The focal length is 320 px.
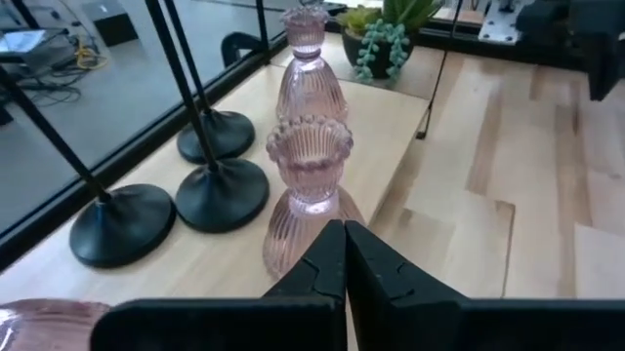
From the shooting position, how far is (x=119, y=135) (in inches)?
70.51

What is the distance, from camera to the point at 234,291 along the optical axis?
0.202m

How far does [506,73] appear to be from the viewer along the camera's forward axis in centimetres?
47.4

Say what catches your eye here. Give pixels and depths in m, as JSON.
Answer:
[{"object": "pale board", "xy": [385, 116], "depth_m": 0.319}]

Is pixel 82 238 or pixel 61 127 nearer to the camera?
pixel 82 238

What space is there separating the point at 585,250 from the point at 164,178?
0.362 meters

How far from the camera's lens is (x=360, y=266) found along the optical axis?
0.262 ft

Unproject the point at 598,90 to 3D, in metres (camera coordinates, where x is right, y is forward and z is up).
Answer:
(0.305, 0.337, 0.099)

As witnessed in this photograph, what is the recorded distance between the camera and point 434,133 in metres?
0.380

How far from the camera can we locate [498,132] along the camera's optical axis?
0.376 m

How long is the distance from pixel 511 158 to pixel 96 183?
38.3 cm

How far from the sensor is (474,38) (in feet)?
1.603

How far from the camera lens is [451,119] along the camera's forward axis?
39.7 cm

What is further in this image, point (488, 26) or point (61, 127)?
point (61, 127)

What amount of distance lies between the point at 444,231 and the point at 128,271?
255mm

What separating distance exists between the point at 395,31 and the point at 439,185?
0.198 meters

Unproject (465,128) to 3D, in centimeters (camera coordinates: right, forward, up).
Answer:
(18.4, 38.3, 6.5)

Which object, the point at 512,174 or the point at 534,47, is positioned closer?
the point at 512,174
